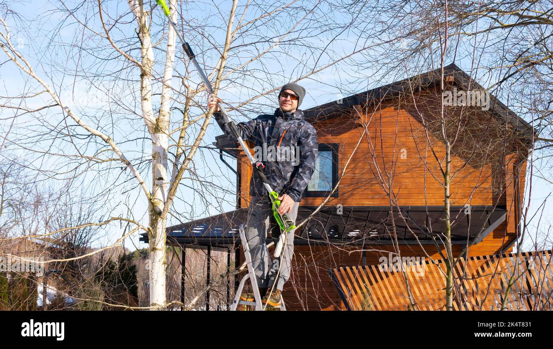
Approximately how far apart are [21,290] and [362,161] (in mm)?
8450

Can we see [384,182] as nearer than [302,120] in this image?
Yes

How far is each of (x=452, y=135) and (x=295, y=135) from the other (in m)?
7.72

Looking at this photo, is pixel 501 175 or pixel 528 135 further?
pixel 528 135

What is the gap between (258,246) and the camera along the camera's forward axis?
443 cm

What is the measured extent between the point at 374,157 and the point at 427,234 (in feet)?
1.90

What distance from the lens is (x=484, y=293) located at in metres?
8.49

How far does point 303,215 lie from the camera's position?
39.8 feet

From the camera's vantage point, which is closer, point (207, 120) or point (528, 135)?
point (207, 120)

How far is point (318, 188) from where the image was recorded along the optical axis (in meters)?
13.5

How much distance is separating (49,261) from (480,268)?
306 inches

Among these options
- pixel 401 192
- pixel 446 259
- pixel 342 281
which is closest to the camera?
pixel 446 259

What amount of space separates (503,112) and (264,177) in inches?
369

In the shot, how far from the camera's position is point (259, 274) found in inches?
174

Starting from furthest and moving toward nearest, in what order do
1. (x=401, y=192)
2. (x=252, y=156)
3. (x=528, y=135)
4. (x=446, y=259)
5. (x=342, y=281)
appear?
(x=401, y=192), (x=528, y=135), (x=342, y=281), (x=252, y=156), (x=446, y=259)

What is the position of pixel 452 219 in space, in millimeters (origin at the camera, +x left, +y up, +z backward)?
(-3988, -1013, -11461)

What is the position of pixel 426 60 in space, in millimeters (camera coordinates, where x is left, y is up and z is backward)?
(-2214, 1694, -7484)

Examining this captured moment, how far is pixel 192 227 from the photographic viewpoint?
5082 millimetres

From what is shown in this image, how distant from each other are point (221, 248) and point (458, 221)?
5924mm

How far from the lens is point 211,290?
482cm

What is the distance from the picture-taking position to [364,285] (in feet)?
12.0

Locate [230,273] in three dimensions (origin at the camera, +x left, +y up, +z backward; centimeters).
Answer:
(42, -89, -455)

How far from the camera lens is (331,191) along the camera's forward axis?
18.9 feet
